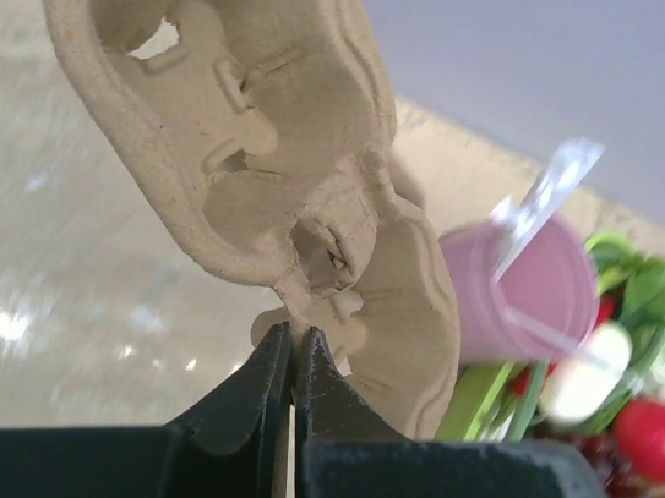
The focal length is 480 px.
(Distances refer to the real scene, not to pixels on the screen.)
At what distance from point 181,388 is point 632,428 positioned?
411 mm

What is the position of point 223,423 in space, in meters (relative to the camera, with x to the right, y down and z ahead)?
(-0.018, 0.028, 0.076)

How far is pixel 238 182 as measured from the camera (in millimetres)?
178

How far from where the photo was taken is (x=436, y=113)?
0.53 meters

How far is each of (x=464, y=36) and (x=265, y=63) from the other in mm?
318

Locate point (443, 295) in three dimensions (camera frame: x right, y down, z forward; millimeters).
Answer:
(49, 20, 210)

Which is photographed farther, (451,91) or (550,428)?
(451,91)

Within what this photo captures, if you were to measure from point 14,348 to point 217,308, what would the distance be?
139mm

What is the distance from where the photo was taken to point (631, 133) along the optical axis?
0.53 metres

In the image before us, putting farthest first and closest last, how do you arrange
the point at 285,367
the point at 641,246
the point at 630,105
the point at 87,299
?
the point at 641,246
the point at 630,105
the point at 87,299
the point at 285,367

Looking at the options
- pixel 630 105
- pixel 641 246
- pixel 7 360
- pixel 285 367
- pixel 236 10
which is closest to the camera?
pixel 285 367

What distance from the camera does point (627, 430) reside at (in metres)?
0.45

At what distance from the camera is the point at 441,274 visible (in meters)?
0.21

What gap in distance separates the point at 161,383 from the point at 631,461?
42.9 centimetres

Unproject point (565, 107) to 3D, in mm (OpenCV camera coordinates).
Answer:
(241, -147, 500)

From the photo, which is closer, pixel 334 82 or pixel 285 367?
pixel 285 367

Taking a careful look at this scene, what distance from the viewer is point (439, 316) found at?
209mm

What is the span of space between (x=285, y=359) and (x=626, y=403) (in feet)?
1.58

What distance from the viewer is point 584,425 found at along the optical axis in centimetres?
44.5

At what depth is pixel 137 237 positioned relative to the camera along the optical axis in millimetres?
360

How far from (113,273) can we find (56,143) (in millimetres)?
105

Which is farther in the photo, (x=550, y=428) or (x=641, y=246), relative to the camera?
(x=641, y=246)

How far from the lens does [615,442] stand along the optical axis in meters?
0.41
